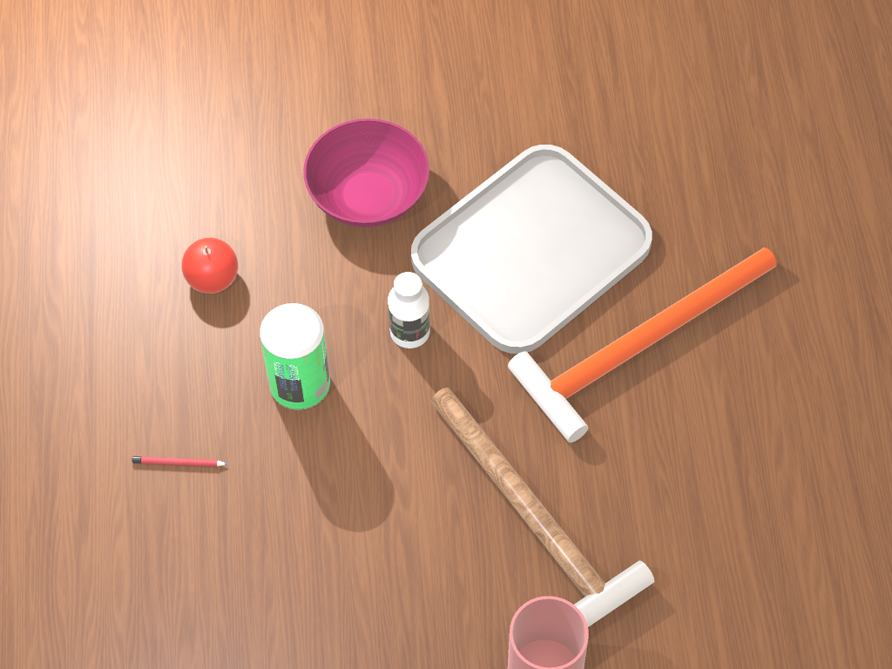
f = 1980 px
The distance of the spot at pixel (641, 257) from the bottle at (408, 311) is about 0.29 m.
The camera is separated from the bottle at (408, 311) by 2.10 m.
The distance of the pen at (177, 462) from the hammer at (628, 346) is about 0.50 m.
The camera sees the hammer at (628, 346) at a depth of 2.14 m.
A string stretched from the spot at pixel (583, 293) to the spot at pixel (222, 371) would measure 0.41 m.
